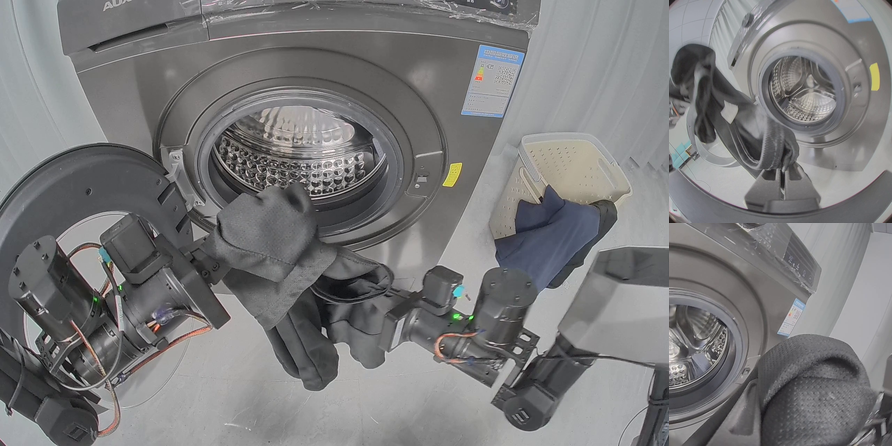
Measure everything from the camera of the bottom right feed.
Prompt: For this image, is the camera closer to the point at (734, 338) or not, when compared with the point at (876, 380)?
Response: yes

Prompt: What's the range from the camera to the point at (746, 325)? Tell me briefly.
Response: Roughly 0.32 meters from the viewpoint.

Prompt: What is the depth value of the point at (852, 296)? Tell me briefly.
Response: Around 2.32 meters.

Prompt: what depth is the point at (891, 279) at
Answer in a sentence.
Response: It's about 2.02 meters away.

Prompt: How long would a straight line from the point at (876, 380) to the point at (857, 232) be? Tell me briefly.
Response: Around 2.37 meters, point to point.

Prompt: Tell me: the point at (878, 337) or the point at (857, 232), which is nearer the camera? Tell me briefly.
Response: the point at (857, 232)

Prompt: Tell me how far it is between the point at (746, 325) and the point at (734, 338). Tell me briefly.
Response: Roughly 0.04 meters.

